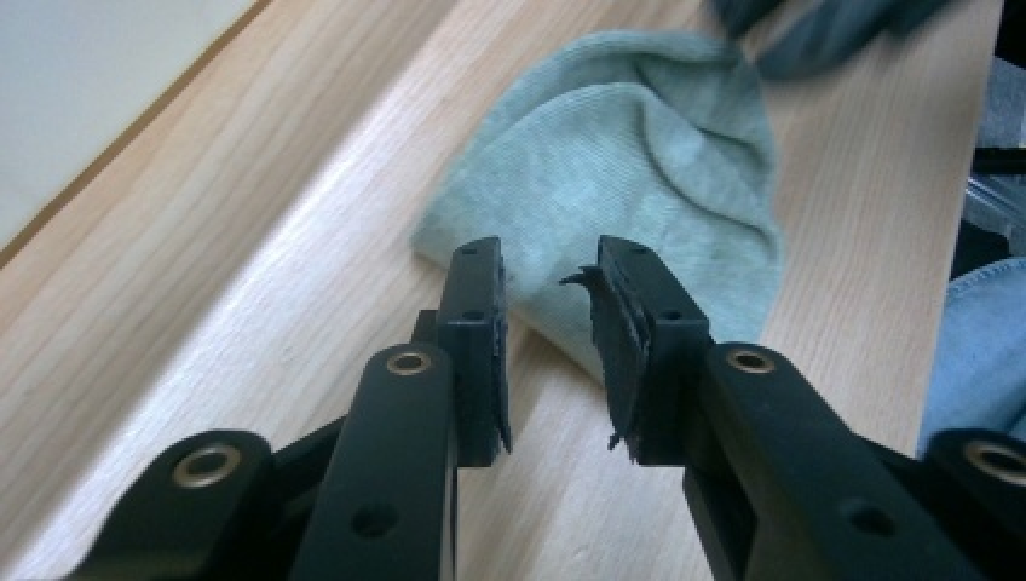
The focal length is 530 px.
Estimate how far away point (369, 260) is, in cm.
13.1
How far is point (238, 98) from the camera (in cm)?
13.9
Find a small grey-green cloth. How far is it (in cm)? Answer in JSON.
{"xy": [620, 146], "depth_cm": 13.0}
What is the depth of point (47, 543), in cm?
10.1
